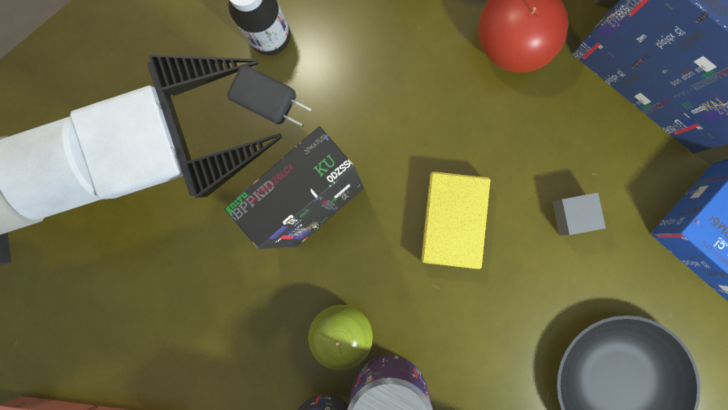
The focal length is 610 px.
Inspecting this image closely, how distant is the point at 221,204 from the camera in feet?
2.053

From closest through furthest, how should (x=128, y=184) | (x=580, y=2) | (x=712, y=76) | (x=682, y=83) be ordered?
(x=128, y=184)
(x=712, y=76)
(x=682, y=83)
(x=580, y=2)

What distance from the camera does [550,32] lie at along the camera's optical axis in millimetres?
551

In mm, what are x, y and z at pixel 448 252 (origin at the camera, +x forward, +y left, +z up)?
(588, -82, -46)

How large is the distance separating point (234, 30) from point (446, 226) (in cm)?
30.0

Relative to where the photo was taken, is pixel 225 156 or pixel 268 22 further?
pixel 268 22

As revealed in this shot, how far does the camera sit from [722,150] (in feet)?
1.999

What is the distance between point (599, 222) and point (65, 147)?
0.460m

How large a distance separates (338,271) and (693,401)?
358mm

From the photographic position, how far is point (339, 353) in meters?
0.557

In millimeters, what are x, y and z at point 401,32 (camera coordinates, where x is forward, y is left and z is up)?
(629, -39, 178)

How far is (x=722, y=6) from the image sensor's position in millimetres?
426

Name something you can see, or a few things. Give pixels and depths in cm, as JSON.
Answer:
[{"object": "plug", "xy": [262, 95], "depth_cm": 43.7}, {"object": "sponge", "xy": [455, 220], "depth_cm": 58.9}, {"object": "cube", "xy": [578, 214], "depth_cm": 57.7}, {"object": "bowl", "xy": [628, 368], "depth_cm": 59.7}]

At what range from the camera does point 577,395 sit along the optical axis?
59.3 cm

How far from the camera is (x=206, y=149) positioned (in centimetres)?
63.0

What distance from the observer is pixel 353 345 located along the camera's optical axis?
21.97 inches

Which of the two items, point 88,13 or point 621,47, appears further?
point 88,13

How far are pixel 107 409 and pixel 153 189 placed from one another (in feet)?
0.737
